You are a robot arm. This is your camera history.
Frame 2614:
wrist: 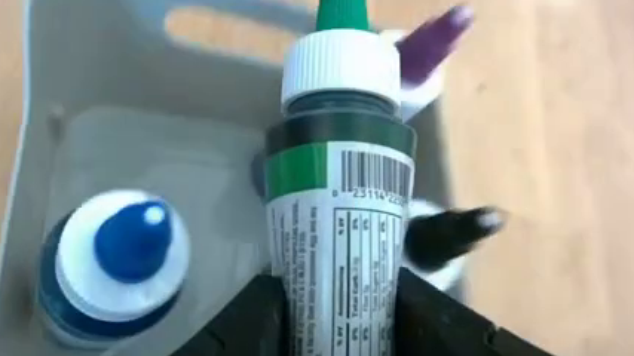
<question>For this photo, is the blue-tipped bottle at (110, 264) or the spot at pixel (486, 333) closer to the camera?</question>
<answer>spot at pixel (486, 333)</answer>
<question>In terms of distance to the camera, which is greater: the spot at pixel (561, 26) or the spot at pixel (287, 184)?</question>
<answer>spot at pixel (561, 26)</answer>
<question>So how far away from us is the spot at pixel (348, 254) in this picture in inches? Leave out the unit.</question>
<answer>3.3</answer>
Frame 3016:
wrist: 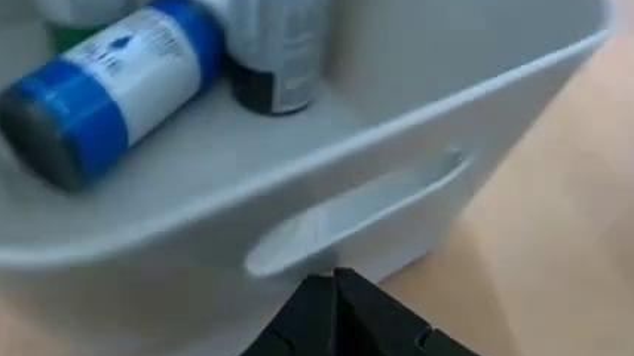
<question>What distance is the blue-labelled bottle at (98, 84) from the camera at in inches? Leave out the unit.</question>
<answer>5.8</answer>
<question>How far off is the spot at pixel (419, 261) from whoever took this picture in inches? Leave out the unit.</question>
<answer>6.1</answer>
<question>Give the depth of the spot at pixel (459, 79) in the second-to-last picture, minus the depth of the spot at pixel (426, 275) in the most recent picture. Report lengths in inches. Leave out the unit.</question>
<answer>6.6</answer>
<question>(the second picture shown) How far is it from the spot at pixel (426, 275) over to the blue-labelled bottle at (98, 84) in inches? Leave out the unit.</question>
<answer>4.7</answer>
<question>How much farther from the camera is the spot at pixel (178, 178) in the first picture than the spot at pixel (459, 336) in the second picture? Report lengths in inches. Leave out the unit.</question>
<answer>2.7</answer>
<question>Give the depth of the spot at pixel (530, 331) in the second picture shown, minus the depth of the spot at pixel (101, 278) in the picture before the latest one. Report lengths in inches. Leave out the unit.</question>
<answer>1.6</answer>
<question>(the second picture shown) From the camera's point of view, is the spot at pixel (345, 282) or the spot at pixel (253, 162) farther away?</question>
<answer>spot at pixel (253, 162)</answer>
